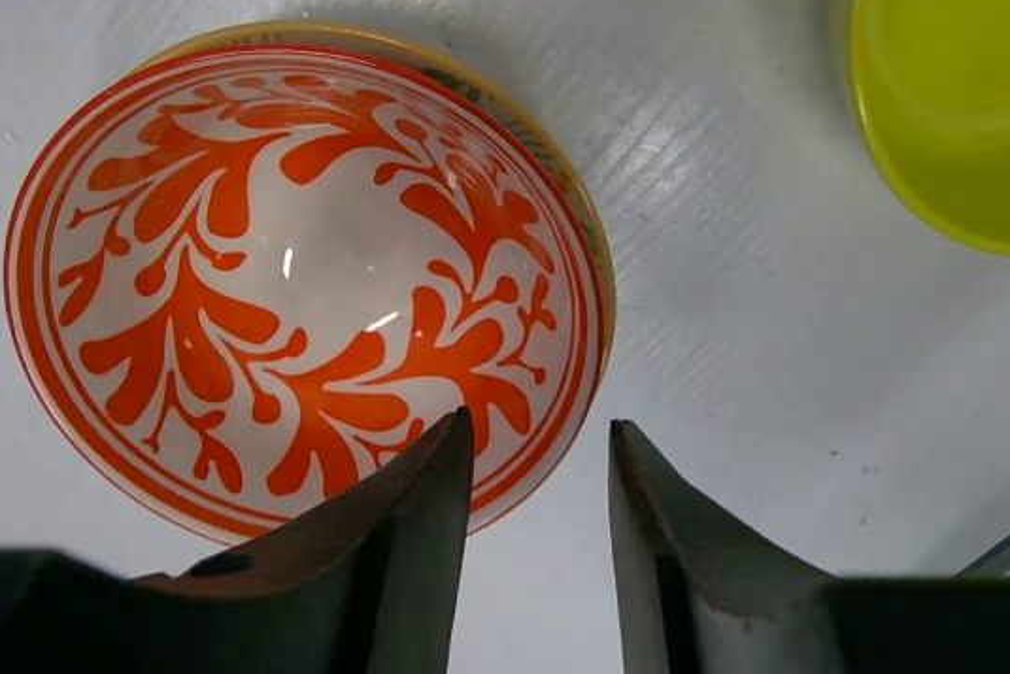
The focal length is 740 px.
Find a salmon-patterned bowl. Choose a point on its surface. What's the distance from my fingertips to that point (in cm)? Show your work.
Where the fingertips would meet: at (540, 434), depth ≈ 14.9 cm
Salmon-patterned bowl: at (280, 252), depth ≈ 18.6 cm
Forward = object depth − fingertip depth = 18.6 − 14.9 = 3.7 cm
Right of the fingertips ≈ -6.7 cm
Down from the fingertips ≈ -4.2 cm
Straight-line distance = √(forward² + right² + down²) = √(3.7² + (-6.7)² + (-4.2)²) = 8.7 cm
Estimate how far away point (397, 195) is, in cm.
18.1
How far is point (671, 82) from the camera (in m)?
0.196
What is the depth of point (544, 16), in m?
0.186
